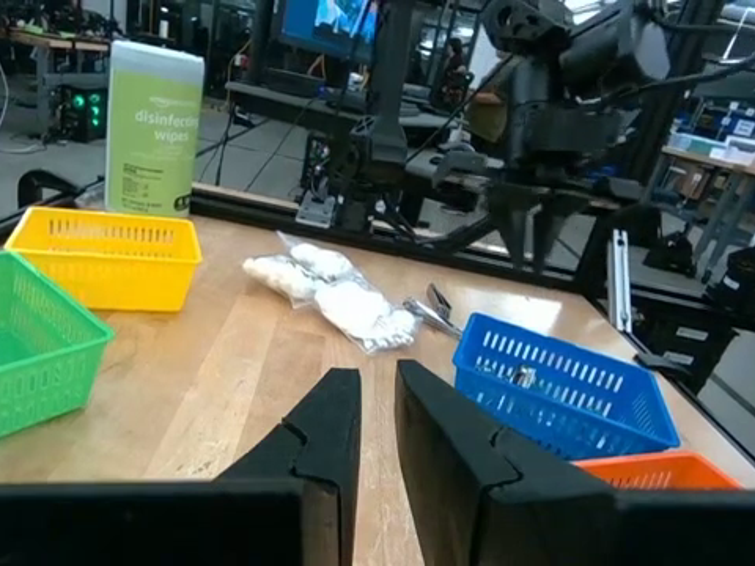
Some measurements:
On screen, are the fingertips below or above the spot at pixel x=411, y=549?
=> above
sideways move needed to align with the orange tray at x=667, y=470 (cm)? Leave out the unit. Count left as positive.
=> -20.3
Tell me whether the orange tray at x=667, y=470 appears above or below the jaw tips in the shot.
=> below
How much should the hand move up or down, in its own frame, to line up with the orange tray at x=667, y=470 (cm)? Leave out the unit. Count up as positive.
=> -16.1
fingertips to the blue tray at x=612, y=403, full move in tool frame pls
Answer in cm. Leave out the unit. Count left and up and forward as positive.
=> -23.0, -18.3, 27.5
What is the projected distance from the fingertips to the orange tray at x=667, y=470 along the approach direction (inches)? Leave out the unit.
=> 6.4
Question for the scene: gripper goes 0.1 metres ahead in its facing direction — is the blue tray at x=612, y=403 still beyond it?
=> yes
